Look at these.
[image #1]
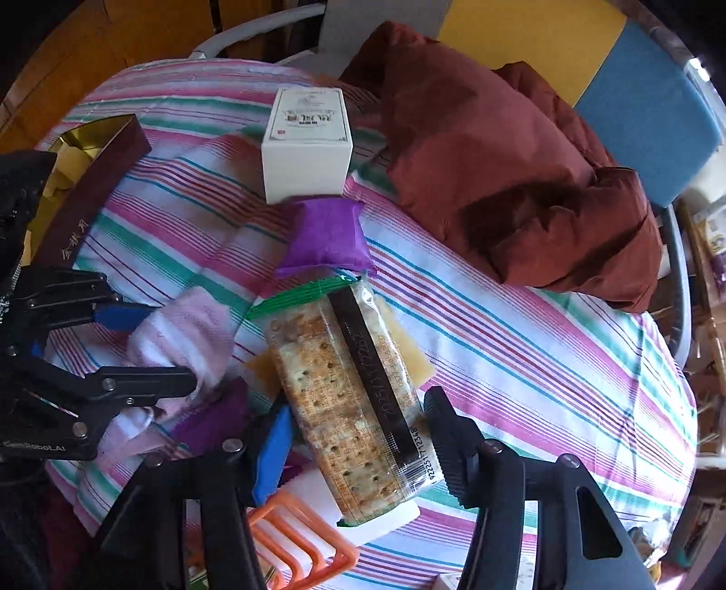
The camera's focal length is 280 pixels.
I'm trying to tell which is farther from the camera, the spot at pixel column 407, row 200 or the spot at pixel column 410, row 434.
The spot at pixel column 407, row 200.
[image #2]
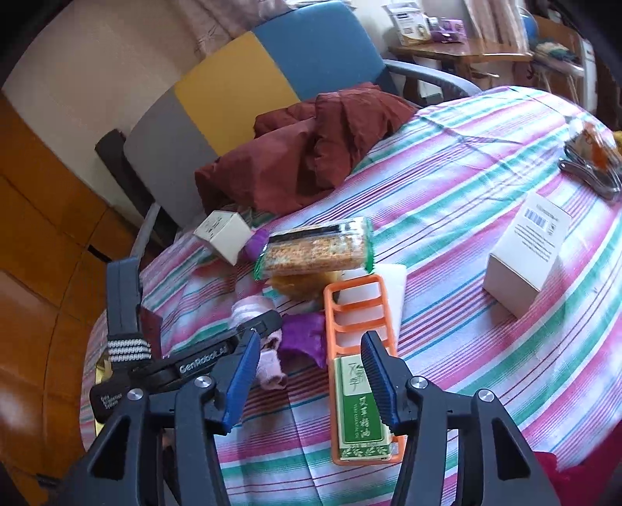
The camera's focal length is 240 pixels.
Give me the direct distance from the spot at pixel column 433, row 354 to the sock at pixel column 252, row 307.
165 millimetres.
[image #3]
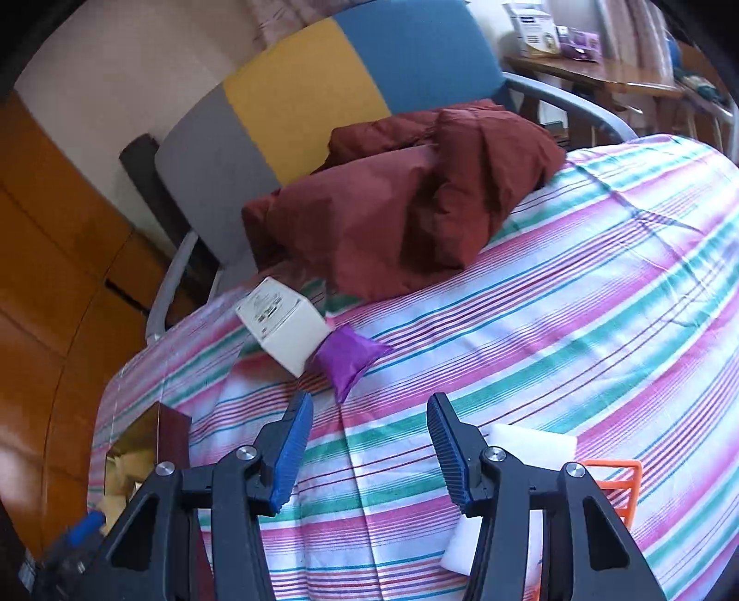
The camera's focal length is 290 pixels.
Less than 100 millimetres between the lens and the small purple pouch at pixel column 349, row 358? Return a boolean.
False
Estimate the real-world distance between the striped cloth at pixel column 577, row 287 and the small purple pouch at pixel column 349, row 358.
197 millimetres.
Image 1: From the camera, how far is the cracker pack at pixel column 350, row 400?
104 millimetres.
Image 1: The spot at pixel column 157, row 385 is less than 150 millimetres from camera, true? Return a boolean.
True
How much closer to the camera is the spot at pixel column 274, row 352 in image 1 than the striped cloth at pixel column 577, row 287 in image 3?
81 millimetres.
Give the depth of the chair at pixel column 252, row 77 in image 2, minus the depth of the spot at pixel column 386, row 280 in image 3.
369 millimetres.
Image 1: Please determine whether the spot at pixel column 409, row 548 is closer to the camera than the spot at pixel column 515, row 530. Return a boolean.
False
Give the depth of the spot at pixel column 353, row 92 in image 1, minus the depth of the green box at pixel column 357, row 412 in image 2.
103 millimetres.
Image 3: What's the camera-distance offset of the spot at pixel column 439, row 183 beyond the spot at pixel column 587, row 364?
77 millimetres.
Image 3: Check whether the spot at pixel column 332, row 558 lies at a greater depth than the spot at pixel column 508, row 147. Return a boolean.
False
